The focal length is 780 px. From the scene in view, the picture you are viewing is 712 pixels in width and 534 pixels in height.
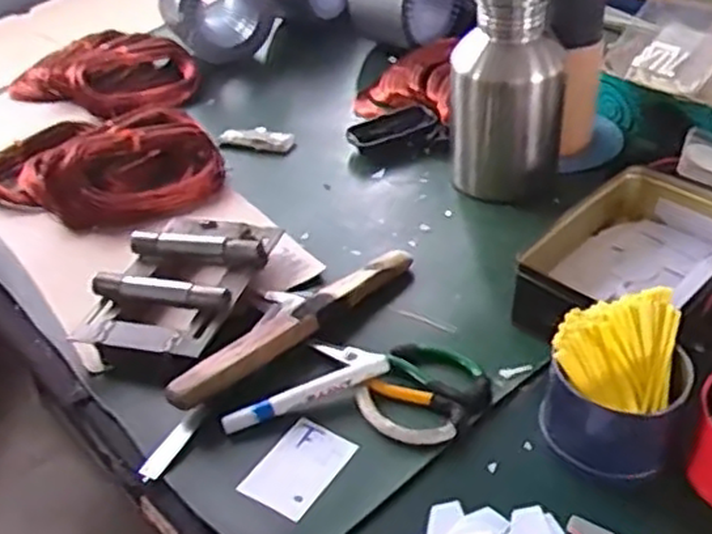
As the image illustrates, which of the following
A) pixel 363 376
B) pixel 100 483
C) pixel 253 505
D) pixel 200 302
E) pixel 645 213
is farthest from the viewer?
pixel 100 483

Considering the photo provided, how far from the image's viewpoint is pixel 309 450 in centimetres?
61.5

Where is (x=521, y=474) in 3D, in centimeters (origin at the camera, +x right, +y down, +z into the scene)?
(12.5, 15.6, 58.9)

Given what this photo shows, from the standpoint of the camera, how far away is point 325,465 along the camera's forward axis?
602mm

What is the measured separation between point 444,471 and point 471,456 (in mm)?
26

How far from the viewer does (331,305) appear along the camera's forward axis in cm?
72.0

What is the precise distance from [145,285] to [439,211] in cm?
33.9

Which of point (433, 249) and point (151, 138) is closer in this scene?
point (433, 249)

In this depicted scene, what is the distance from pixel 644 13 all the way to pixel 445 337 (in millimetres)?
523

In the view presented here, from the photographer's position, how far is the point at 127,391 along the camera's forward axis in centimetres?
69.3

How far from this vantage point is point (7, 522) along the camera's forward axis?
146.2cm

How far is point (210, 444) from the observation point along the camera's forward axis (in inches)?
24.65

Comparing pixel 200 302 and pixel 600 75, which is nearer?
pixel 200 302

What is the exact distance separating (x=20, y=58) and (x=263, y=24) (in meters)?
0.462

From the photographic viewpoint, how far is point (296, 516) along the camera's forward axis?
57.0cm

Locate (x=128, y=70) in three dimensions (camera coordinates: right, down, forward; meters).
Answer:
(-0.350, -0.303, 1.200)

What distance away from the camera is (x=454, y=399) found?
2.090ft

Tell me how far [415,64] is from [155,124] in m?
0.377

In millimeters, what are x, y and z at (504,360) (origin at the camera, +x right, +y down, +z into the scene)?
(130, 82, 683)

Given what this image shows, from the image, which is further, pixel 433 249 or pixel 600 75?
pixel 600 75

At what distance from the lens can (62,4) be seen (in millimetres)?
1428

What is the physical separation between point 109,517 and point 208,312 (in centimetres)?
79.8

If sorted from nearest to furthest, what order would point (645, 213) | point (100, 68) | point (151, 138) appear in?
1. point (645, 213)
2. point (151, 138)
3. point (100, 68)
